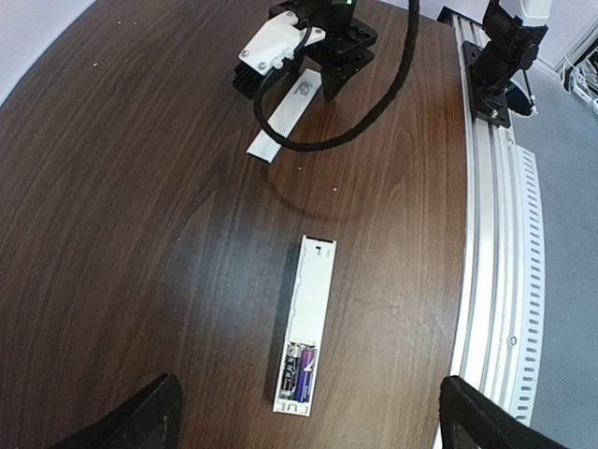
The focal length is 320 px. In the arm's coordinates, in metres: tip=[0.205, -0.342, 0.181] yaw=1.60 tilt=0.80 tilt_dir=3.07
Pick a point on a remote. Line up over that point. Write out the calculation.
Remote: at (313, 310)
Spot straight below the gripper: (288, 370)
Error right in the image ≈ 0.019 m
Error up in the image ≈ 0.049 m
Image right, in the arm's axes = (cos(yaw), sin(yaw)) = (cos(1.60), sin(1.60)) = (-0.029, 1.000)
Image up, in the arm's axes = (-sin(yaw), cos(yaw)) = (-1.000, -0.029)
Move = error right · image right + error up · image up = 0.019 · (-0.029, 1.000) + 0.049 · (-1.000, -0.029) = (-0.050, 0.018) m
New position = tip + move = (0.205, -0.342) + (-0.050, 0.018) = (0.155, -0.324) m
Length of the move = √((-0.050)² + 0.018²) = 0.053 m
Already lined up (within 0.02 m)? 0.053 ≥ 0.02, so no
